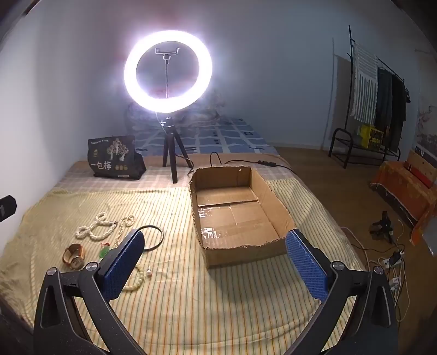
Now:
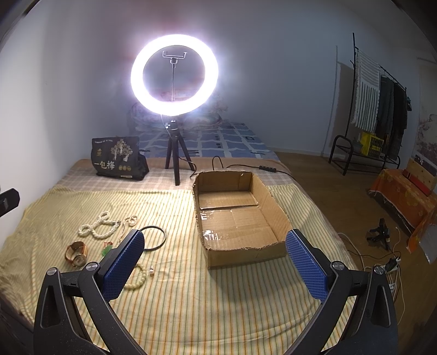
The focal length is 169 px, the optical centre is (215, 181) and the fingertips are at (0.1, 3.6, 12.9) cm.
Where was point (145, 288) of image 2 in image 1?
[143, 290]
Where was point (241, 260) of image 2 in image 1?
[241, 258]
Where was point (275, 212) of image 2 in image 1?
[276, 207]
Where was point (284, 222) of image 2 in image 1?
[285, 217]
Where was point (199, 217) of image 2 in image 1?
[196, 214]
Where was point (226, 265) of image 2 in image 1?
[226, 264]
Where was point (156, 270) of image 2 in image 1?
[153, 270]
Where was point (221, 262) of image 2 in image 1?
[220, 261]
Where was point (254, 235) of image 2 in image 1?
[255, 231]
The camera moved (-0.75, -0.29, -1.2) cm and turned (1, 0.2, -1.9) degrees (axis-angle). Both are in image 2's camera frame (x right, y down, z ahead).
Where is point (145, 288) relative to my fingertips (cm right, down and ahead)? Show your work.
Same point in image 1: (143, 290)
Lens distortion: too large to triangulate
Estimated depth ≈ 22.7 cm
Right of the camera ≈ -11.8 cm
Down from the camera ≈ 18.3 cm
Offset = (right, down, depth) - fingertips = (-11.8, 18.3, 22.7) - (0.1, 3.6, 12.9) = (-11.9, 14.7, 9.8) cm
Is that point where the fingertips would close? no
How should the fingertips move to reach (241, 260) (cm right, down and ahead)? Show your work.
Same point in image 1: (241, 258)
Lens distortion: small
With the camera's turn undone = (241, 258) rotated by (-1, -0.2, 1.9) degrees = (238, 262)
Disparity in x = 238 - 241 = -3 px, too small to triangulate
Estimated depth ≈ 26.3 cm
Right of the camera ≈ 4.5 cm
Down from the camera ≈ 13.5 cm
Offset = (right, down, depth) - fingertips = (4.5, 13.5, 26.3) - (0.1, 3.6, 12.9) = (4.4, 9.9, 13.4) cm
Is that point where the fingertips would close? no
